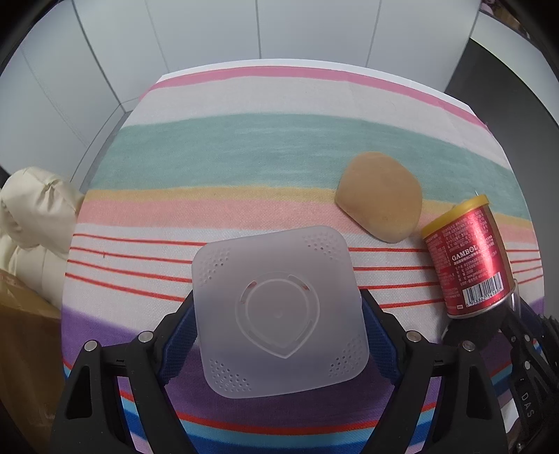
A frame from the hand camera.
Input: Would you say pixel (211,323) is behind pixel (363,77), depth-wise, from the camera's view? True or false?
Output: false
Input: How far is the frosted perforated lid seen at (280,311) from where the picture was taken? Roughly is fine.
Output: about 0.09 m
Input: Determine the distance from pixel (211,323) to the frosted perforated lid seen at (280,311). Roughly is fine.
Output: about 0.03 m
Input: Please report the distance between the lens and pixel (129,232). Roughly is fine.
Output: about 0.13 m
